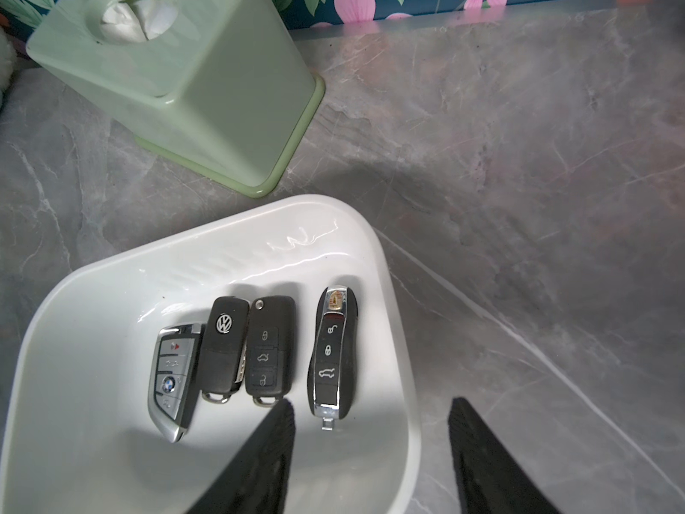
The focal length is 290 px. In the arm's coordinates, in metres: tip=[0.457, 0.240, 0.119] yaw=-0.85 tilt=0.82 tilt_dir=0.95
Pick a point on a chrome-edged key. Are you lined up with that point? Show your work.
Chrome-edged key: pixel (332, 355)
Going straight down, the gripper lands at: (398, 386)
Error right in the image ~ -0.040 m
Error up in the image ~ 0.017 m
Image right, in the arm's axes = (cos(yaw), sin(yaw)) = (cos(-0.85), sin(-0.85)) = (0.660, -0.751)
Image up, in the arm's axes = (-sin(yaw), cos(yaw)) = (0.751, 0.660)
Move = error right * image right + error up * image up = -0.040 * (0.660, -0.751) + 0.017 * (0.751, 0.660) = (-0.014, 0.041) m
New position = tip + move = (0.457, 0.240) + (-0.014, 0.041) = (0.443, 0.281) m
Distance to move = sqrt((-0.014)**2 + 0.041**2) = 0.043 m
Lined up (within 0.02 m)? 0.043 >= 0.02, so no
